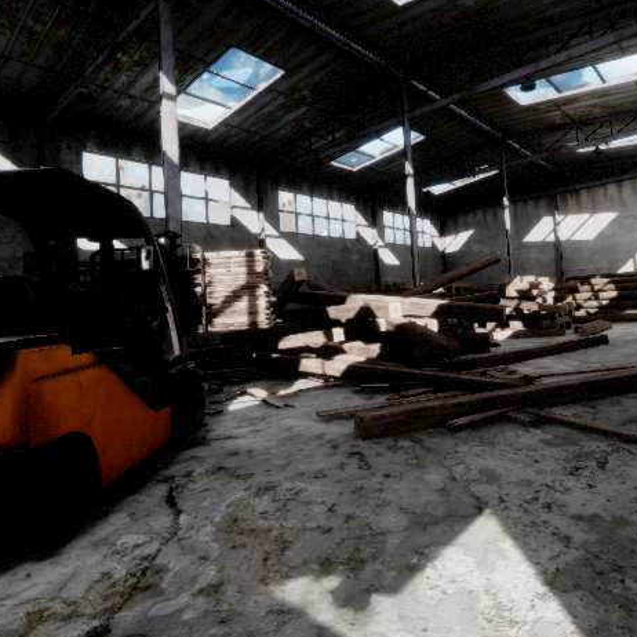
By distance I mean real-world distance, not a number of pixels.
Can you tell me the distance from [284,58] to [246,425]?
446 inches

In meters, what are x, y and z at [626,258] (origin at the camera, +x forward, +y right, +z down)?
(22.35, 16.99, -3.30)

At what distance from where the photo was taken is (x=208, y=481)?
3.70 metres

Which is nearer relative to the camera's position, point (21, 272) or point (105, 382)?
point (105, 382)

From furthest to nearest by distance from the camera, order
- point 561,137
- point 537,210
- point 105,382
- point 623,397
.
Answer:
1. point 537,210
2. point 561,137
3. point 623,397
4. point 105,382

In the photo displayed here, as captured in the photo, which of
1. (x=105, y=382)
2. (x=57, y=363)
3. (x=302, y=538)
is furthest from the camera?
(x=105, y=382)

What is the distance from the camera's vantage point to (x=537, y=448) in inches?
144

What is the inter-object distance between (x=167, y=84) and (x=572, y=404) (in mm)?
8544

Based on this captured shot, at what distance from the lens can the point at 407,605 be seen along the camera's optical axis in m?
2.00

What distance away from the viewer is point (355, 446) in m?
4.22

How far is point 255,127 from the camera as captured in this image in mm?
16426

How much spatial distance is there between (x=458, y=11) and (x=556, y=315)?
8973 mm

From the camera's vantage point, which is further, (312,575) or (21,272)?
(21,272)

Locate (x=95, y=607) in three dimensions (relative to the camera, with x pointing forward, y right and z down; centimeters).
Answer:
(229, -101, 132)

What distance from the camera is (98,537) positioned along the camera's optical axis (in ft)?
9.80

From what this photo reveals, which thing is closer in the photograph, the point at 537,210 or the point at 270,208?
the point at 270,208

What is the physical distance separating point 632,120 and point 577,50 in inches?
316

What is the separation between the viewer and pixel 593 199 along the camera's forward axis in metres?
23.2

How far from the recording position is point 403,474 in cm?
342

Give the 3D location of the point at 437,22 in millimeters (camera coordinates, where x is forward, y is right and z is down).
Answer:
(10606, 3110, -7708)

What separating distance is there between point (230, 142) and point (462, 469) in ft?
55.5

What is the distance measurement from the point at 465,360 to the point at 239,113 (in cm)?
1235

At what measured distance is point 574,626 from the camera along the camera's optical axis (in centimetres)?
175
